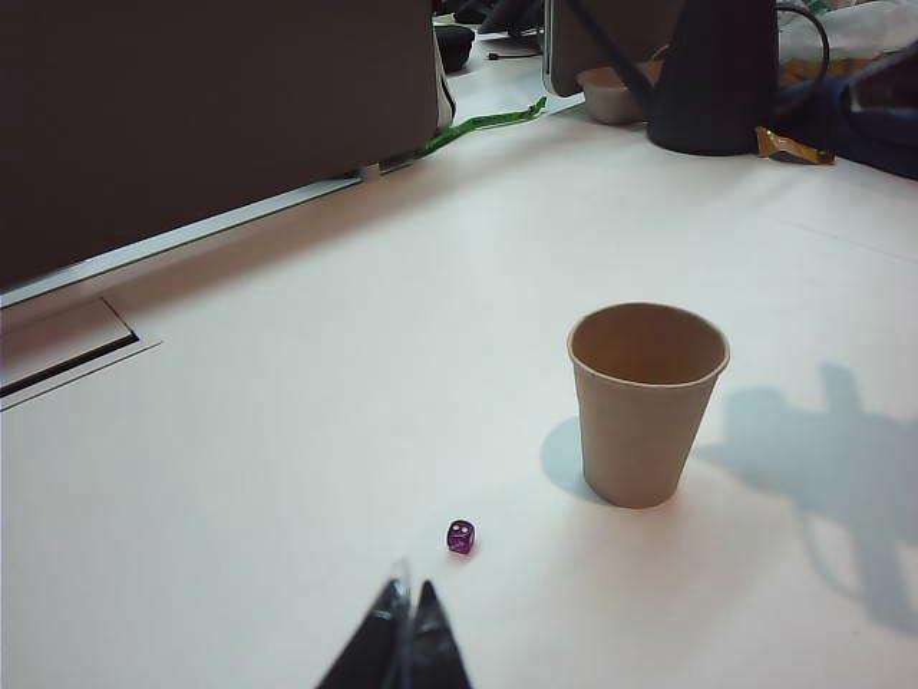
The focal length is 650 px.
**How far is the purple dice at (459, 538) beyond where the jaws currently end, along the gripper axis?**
179 millimetres along the approach axis.

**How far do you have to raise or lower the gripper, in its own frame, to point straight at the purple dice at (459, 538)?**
Move the gripper 168 millimetres down.

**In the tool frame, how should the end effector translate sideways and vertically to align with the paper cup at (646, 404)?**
It's 87 millimetres right and 88 millimetres down in the gripper's frame.

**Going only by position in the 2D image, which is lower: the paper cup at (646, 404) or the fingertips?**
In the 2D image, the fingertips appear lower than the paper cup at (646, 404).

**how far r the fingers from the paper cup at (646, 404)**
Around 221 millimetres, I'd say.

